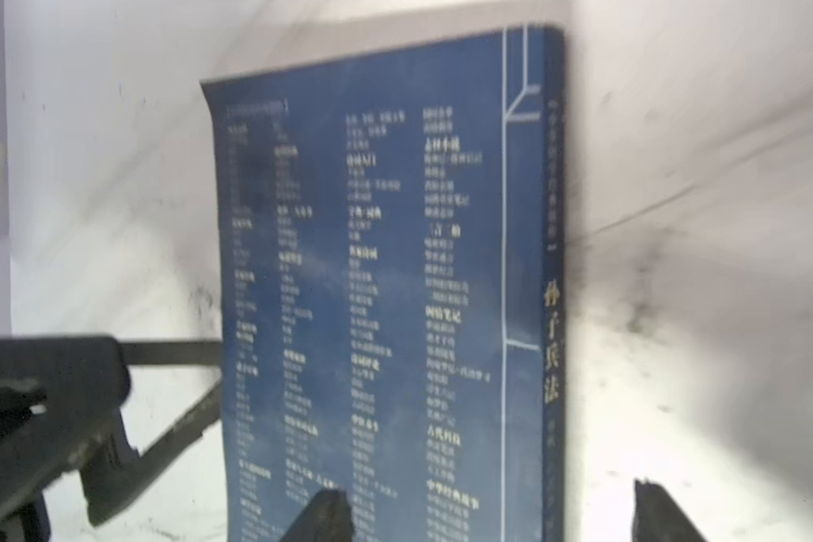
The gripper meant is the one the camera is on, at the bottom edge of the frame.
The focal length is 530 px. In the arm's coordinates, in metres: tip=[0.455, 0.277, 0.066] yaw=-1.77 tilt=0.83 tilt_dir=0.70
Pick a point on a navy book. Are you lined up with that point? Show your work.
Navy book: at (389, 159)
Going straight down, the gripper lands at: (570, 453)
Offset right in the image ≈ -0.049 m
Offset up in the image ≈ 0.064 m
Image right, in the arm's axes = (cos(yaw), sin(yaw)) = (cos(-1.77), sin(-1.77)) = (-0.198, -0.980)
Image up, in the arm's axes = (-sin(yaw), cos(yaw)) = (0.980, -0.198)
Move = offset right · image right + offset up · image up = -0.049 · (-0.198, -0.980) + 0.064 · (0.980, -0.198) = (0.072, 0.035) m
New position = tip + move = (0.455, 0.277) + (0.072, 0.035) = (0.527, 0.312) m
Distance to move = √(0.072² + 0.035²) = 0.080 m
Lined up (within 0.02 m)? 0.080 ≥ 0.02, so no
